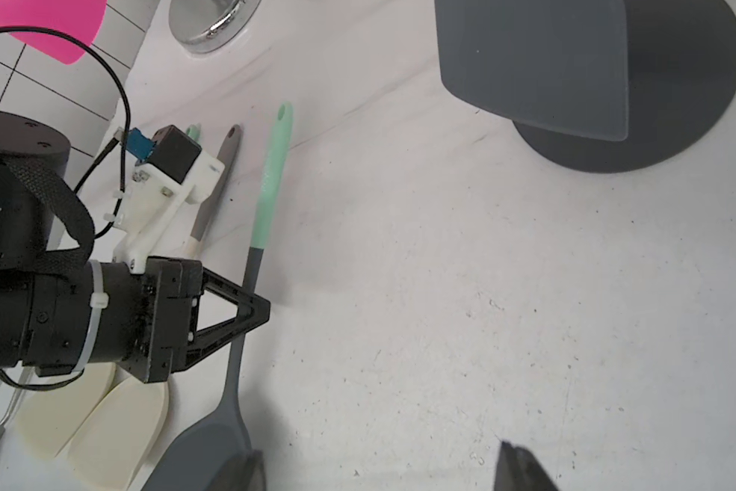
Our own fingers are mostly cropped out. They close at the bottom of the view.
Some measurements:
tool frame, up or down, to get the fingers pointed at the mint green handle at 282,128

The gripper should go down.

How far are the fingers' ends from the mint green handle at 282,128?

40.9 cm in a straight line.

